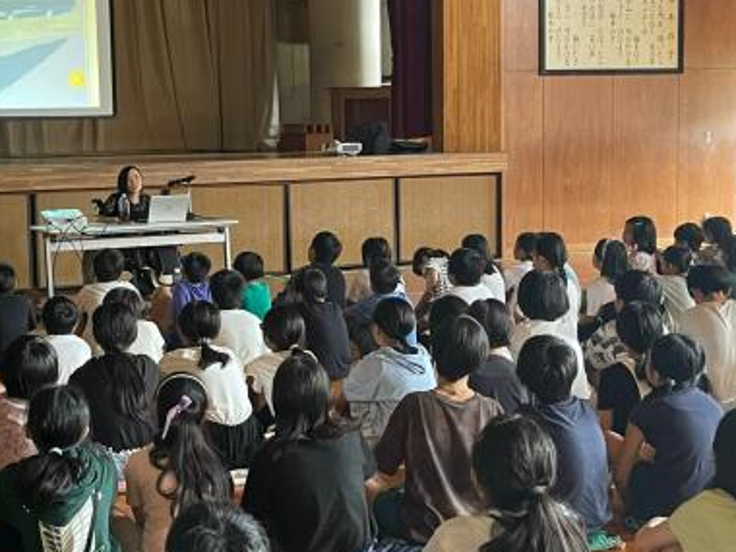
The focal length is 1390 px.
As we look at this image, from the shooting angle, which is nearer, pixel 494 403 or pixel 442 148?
pixel 494 403

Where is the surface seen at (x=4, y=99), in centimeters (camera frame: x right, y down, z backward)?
(-286, -139, -1083)

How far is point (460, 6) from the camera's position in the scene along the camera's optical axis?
11.0m

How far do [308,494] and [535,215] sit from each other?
813 cm

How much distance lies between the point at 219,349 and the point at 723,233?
3076 mm

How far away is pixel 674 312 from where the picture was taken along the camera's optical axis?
615cm

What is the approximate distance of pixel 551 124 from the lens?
467 inches

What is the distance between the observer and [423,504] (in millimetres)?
4222

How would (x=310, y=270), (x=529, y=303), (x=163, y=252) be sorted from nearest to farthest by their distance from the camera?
1. (x=529, y=303)
2. (x=310, y=270)
3. (x=163, y=252)

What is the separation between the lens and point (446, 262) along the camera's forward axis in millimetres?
7479

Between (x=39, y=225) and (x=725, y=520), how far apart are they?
6.29 metres

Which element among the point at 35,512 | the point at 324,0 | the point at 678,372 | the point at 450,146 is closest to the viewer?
the point at 35,512

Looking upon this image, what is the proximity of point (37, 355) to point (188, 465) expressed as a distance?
2.65 feet

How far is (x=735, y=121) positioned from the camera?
1289 centimetres

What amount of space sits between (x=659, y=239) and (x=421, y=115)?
2570mm

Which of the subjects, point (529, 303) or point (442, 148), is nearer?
point (529, 303)

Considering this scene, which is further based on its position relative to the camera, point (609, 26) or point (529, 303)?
point (609, 26)

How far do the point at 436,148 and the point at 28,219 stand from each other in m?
3.51

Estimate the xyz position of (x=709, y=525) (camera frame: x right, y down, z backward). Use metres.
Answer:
(0.75, 0.55, -3.12)

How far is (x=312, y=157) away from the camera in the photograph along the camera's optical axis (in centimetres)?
1016

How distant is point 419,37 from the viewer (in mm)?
11411

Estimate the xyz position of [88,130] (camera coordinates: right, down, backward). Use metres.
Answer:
(-2.56, -1.33, -12.65)

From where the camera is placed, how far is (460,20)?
1100 cm
